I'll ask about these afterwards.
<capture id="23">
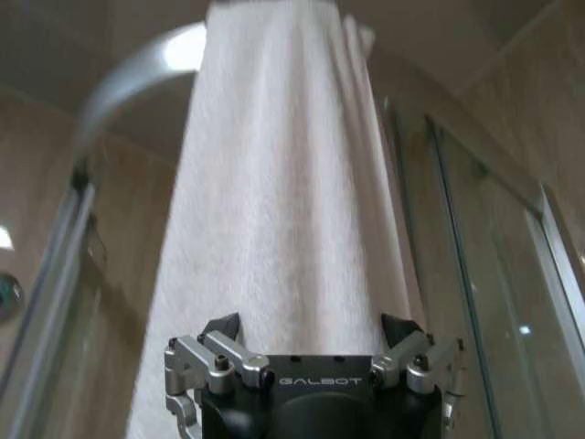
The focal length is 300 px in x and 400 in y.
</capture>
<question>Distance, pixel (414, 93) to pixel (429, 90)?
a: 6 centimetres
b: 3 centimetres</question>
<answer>b: 3 centimetres</answer>
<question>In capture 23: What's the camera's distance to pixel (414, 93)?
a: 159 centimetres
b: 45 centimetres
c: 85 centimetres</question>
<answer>b: 45 centimetres</answer>
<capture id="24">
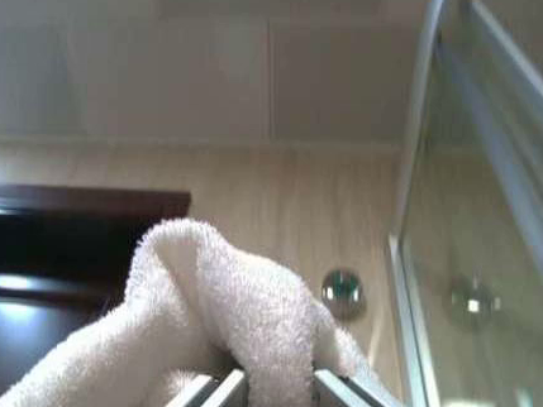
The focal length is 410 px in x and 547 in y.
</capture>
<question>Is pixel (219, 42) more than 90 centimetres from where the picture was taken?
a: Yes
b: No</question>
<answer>a: Yes</answer>
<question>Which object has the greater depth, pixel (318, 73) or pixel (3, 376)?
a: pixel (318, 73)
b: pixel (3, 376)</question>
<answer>a: pixel (318, 73)</answer>
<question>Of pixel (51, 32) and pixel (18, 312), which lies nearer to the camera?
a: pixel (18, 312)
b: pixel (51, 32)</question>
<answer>a: pixel (18, 312)</answer>
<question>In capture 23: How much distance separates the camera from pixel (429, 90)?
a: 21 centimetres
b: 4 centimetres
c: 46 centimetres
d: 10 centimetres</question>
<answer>c: 46 centimetres</answer>
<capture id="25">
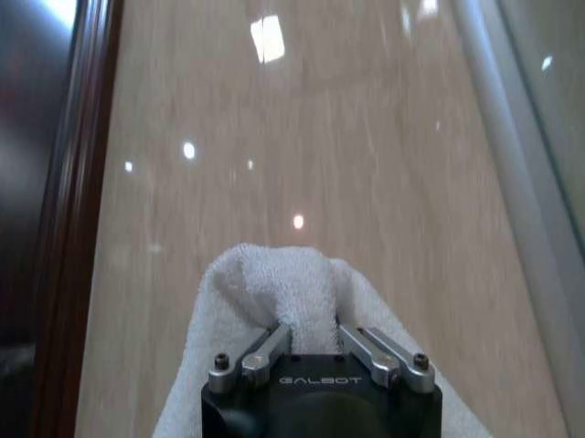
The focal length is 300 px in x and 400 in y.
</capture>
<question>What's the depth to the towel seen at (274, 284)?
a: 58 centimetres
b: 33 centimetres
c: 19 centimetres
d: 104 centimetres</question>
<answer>c: 19 centimetres</answer>
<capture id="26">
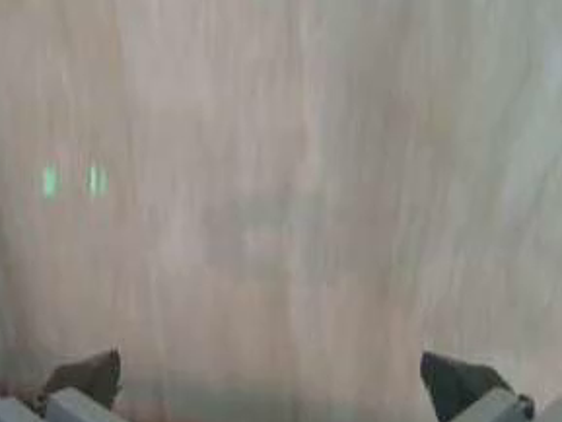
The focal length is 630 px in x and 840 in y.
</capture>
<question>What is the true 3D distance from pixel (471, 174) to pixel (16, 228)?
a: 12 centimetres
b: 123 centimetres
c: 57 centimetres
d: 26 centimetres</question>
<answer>d: 26 centimetres</answer>
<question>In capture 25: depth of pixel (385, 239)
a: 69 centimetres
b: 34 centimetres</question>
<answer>b: 34 centimetres</answer>
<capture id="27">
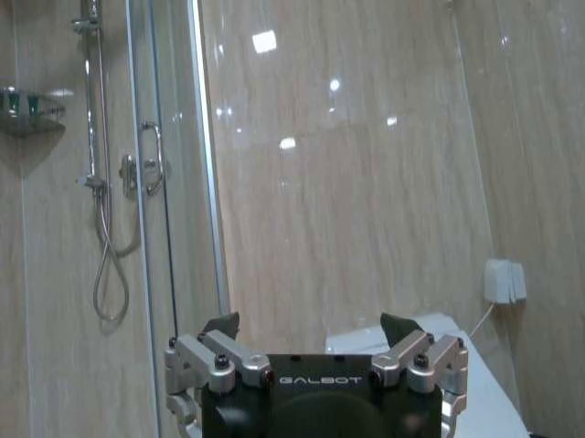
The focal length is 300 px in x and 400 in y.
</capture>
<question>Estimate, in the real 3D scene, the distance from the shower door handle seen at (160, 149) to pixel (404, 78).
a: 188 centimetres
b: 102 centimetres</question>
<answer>b: 102 centimetres</answer>
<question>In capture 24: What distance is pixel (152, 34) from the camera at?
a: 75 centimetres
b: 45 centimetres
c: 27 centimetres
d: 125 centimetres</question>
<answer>d: 125 centimetres</answer>
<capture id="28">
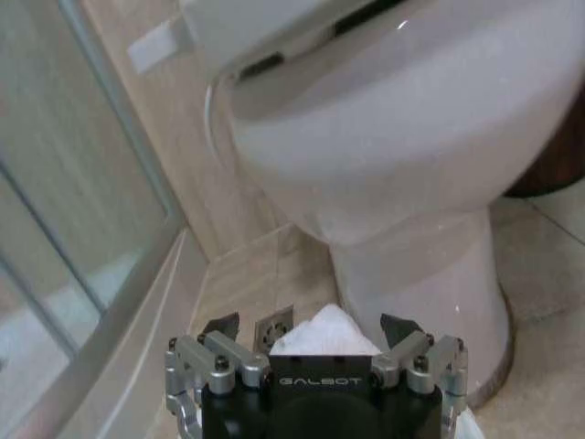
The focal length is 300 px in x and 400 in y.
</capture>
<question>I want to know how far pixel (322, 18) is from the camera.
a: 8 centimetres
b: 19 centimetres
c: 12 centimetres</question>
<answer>b: 19 centimetres</answer>
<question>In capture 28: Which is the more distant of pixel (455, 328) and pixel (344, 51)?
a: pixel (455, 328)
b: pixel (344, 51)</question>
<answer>a: pixel (455, 328)</answer>
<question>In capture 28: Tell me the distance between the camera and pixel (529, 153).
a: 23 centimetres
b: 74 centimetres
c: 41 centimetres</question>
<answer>a: 23 centimetres</answer>
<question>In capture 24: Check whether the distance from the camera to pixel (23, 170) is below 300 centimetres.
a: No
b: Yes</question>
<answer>b: Yes</answer>
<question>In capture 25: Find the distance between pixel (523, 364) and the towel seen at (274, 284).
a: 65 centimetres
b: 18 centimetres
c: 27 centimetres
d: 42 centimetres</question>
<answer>c: 27 centimetres</answer>
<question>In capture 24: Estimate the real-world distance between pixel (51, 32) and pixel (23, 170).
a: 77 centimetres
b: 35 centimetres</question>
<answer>b: 35 centimetres</answer>
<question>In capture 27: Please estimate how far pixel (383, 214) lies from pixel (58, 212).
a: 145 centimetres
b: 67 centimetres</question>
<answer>a: 145 centimetres</answer>
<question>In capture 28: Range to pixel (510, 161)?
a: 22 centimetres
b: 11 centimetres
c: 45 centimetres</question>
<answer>a: 22 centimetres</answer>
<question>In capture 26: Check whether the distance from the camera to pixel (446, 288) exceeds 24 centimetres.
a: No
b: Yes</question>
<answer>b: Yes</answer>
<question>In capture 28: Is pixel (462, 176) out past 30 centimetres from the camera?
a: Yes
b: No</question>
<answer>b: No</answer>
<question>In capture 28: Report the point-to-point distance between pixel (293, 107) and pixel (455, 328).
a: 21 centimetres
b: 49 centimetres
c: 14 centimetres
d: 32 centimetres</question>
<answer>d: 32 centimetres</answer>
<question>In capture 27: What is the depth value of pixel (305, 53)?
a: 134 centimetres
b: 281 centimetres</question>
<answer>a: 134 centimetres</answer>
